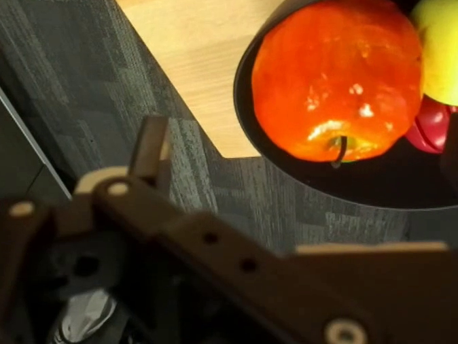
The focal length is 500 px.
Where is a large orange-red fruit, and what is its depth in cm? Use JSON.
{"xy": [338, 60], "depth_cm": 20.0}
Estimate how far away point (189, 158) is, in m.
2.031
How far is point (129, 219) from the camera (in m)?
0.102
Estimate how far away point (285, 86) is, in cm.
20.9
